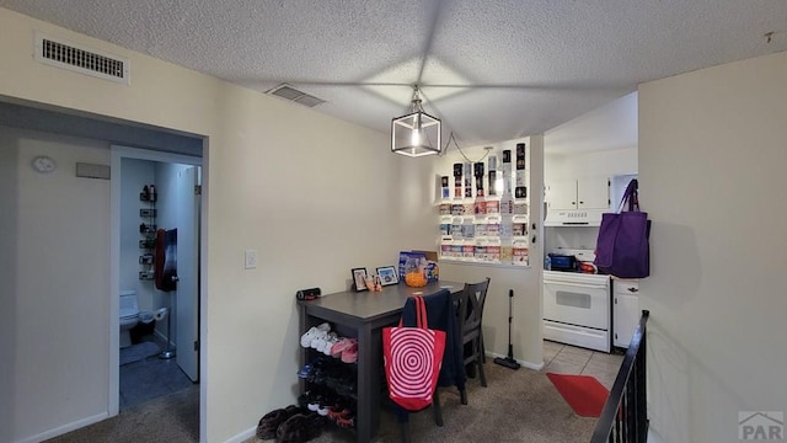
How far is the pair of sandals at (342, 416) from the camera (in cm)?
215.4
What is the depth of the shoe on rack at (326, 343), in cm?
225.4
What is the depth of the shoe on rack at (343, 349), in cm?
216.4
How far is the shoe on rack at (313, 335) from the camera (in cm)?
235.3
